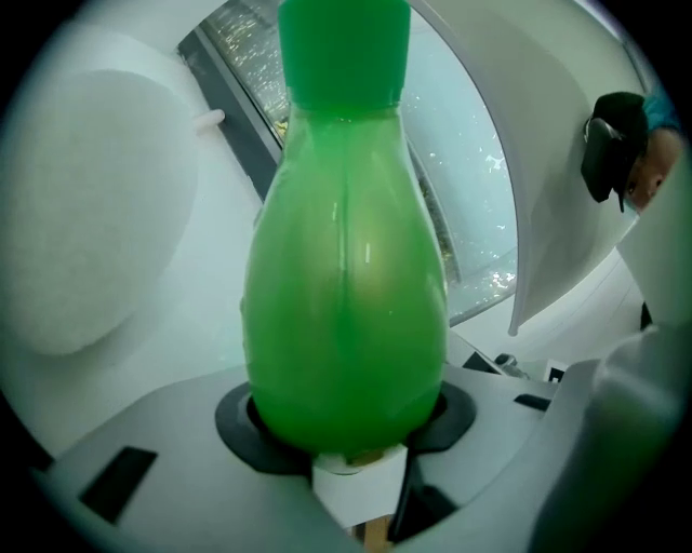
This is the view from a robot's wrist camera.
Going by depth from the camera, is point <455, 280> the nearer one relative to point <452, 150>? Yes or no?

No

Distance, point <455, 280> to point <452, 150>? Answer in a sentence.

It's about 411 millimetres.

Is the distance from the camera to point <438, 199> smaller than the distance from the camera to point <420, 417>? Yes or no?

No

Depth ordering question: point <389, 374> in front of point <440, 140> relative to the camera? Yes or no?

Yes

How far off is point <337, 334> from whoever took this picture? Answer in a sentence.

Point <337, 334> sits about 53 millimetres away.

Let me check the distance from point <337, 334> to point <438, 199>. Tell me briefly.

526 millimetres

